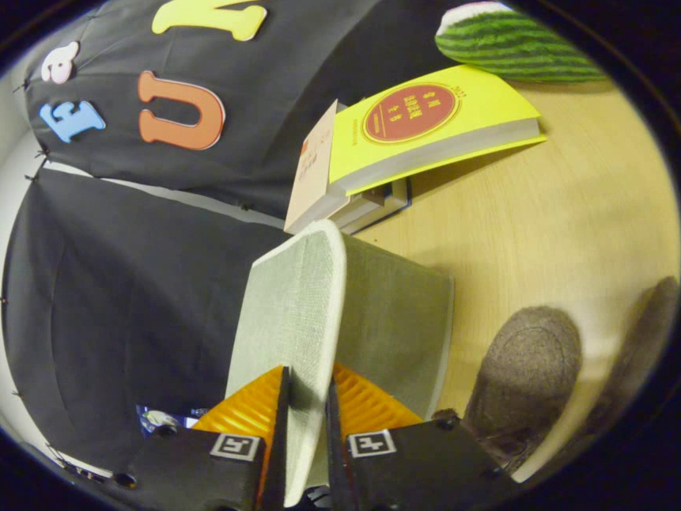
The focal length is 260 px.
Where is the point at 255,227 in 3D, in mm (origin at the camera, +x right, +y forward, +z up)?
(-337, 968, 130)

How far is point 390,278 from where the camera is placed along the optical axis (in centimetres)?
17.6

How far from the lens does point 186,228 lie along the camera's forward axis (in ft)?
2.779

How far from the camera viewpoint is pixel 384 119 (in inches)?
11.10

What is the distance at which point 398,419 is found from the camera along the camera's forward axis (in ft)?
0.246

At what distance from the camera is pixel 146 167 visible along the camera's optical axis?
68.7cm

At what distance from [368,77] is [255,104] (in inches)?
10.65

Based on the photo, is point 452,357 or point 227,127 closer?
point 452,357

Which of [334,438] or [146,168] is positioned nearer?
[334,438]

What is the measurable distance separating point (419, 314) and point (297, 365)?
109 mm

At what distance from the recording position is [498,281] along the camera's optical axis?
8.11 inches

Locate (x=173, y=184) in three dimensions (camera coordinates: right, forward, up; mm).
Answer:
(-638, 801, 326)

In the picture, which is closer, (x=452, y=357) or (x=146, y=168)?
(x=452, y=357)

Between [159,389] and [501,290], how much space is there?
1175mm

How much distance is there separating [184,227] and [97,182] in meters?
0.528

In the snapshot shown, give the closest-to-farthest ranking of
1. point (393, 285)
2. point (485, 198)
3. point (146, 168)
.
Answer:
point (393, 285)
point (485, 198)
point (146, 168)

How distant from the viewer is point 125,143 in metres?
0.549

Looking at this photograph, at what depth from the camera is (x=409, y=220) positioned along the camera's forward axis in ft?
1.142

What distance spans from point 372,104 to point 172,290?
940 millimetres

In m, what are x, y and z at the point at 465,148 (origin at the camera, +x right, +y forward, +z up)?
(0.136, 0.221, 0.127)

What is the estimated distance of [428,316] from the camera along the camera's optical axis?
7.84 inches

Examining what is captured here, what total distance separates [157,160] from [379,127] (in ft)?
2.652

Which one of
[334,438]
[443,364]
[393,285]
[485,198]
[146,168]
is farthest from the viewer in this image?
[146,168]
